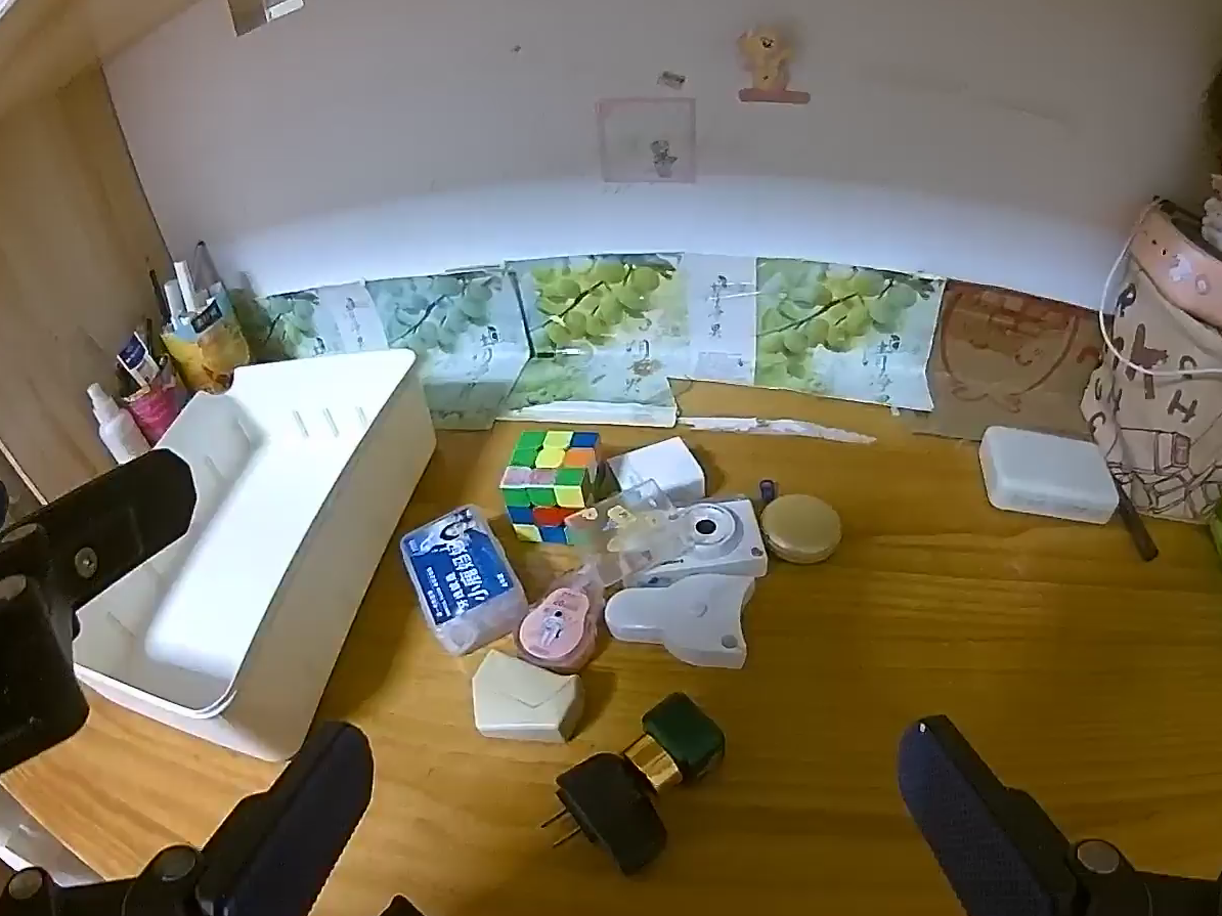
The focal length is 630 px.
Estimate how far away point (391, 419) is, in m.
0.415
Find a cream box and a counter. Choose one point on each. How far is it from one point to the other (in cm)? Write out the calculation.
Cream box: at (526, 699), depth ≈ 32.4 cm
Counter: at (935, 658), depth ≈ 34.1 cm
Gap across the image ≈ 23.6 cm
Depth gap = 34.1 − 32.4 = 1.7 cm
Total distance = √(gap across the image² + depth gap²) = √(23.6² + 1.7²) = 23.7 cm
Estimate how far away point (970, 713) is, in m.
0.315
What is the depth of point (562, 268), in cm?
49.9
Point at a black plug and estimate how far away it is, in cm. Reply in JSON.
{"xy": [613, 809], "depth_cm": 28.1}
